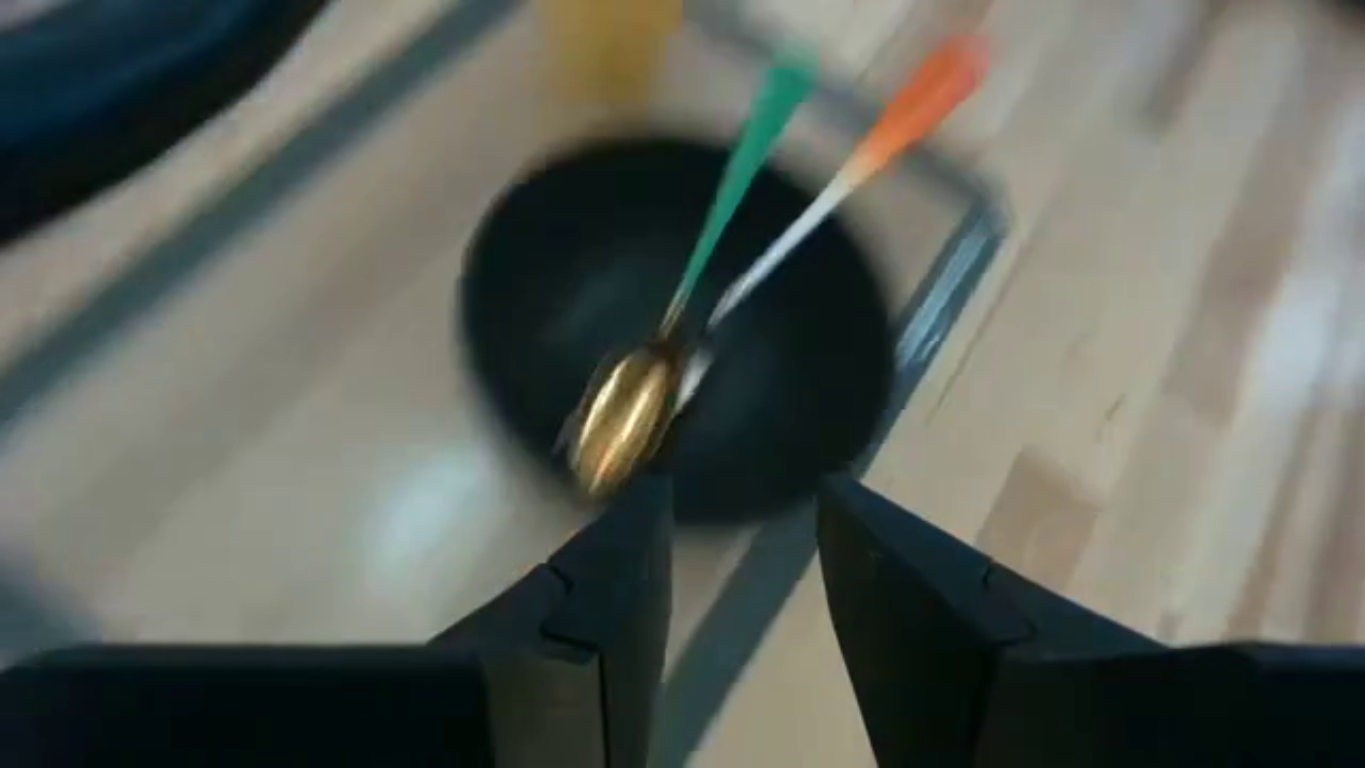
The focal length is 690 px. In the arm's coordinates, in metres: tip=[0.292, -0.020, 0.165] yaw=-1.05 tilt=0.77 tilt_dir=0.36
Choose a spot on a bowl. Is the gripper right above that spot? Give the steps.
Bowl: pixel (585, 237)
Going straight down, the gripper lands at: (643, 617)
Gap right in the image ≈ -0.033 m
Gap up in the image ≈ 0.144 m
Image right, in the arm's axes = (cos(yaw), sin(yaw)) = (cos(-1.05), sin(-1.05)) = (0.498, -0.867)
Image up, in the arm's axes = (-sin(yaw), cos(yaw)) = (0.867, 0.498)
Move = gap right · image right + gap up · image up = -0.033 · (0.498, -0.867) + 0.144 · (0.867, 0.498) = (0.108, 0.100) m
Target = tip + move = (0.292, -0.020) + (0.108, 0.100) = (0.400, 0.080) m
Distance to move = √(0.108² + 0.100²) = 0.147 m
Lined up (within 0.02 m)? 0.147 ≥ 0.02, so no
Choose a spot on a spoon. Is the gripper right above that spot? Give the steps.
Spoon: pixel (619, 423)
Going straight down, the gripper lands at: (643, 617)
Gap right in the image ≈ -0.014 m
Gap up in the image ≈ 0.068 m
Image right, in the arm's axes = (cos(yaw), sin(yaw)) = (cos(-1.05), sin(-1.05)) = (0.498, -0.867)
Image up, in the arm's axes = (-sin(yaw), cos(yaw)) = (0.867, 0.498)
Move = gap right · image right + gap up · image up = -0.014 · (0.498, -0.867) + 0.068 · (0.867, 0.498) = (0.052, 0.046) m
Target = tip + move = (0.292, -0.020) + (0.052, 0.046) = (0.344, 0.026) m
Distance to move = √(0.052² + 0.046²) = 0.069 m
Lined up (within 0.02 m)? 0.069 ≥ 0.02, so no
